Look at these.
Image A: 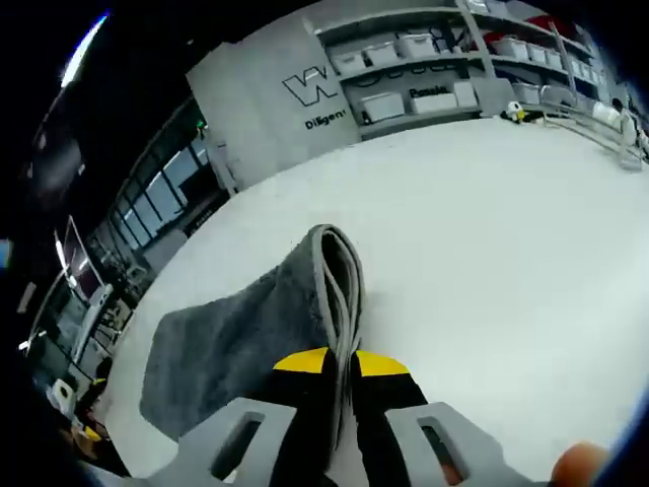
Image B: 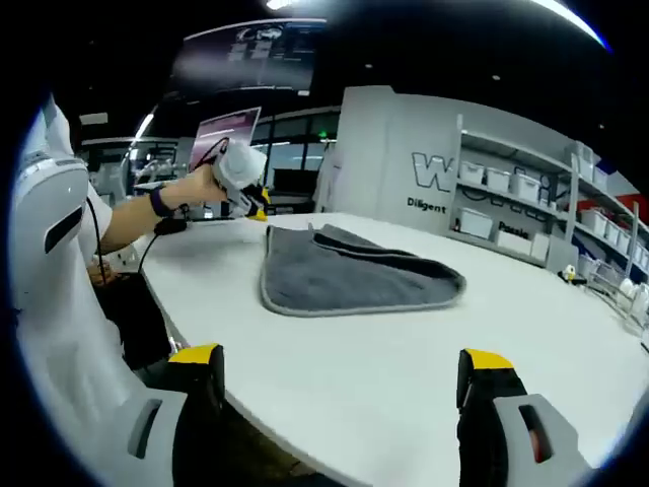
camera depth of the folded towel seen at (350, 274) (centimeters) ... 33.4
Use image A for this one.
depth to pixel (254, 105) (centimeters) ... 197.7
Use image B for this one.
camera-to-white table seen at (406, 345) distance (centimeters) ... 20.1
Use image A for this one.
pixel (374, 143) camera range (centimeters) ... 78.8
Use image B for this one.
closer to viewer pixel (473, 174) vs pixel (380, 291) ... pixel (380, 291)
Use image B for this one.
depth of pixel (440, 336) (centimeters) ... 22.0
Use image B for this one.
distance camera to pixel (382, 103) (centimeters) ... 247.2
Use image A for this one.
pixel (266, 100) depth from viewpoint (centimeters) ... 201.3
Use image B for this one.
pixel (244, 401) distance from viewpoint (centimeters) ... 11.1
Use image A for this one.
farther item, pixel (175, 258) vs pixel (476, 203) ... pixel (175, 258)
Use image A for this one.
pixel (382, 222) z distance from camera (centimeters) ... 30.1
